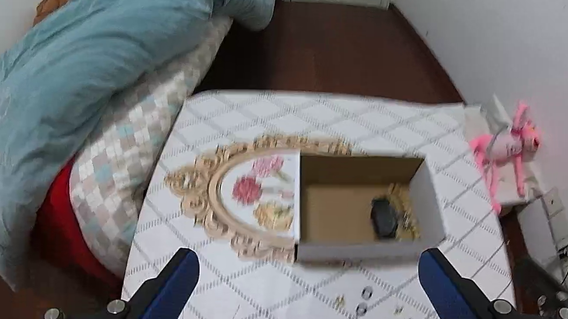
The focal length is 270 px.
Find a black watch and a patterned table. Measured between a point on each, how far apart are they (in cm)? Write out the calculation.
Black watch: at (384, 217), depth: about 30.8 cm
Patterned table: at (261, 316), depth: about 28.2 cm
Difference in the image plane: about 18.8 cm
Depth difference = 30.8 - 28.2 = 2.6 cm
Straight-line distance = sqrt(difference in the image plane^2 + depth difference^2) = sqrt(18.8^2 + 2.6^2) = 19.0 cm
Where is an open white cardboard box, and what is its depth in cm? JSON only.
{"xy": [433, 201], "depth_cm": 31.7}
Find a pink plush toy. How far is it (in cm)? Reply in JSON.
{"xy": [507, 151], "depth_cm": 72.3}
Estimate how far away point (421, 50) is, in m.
1.543
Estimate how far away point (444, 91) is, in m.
1.325
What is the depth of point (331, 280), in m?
0.314
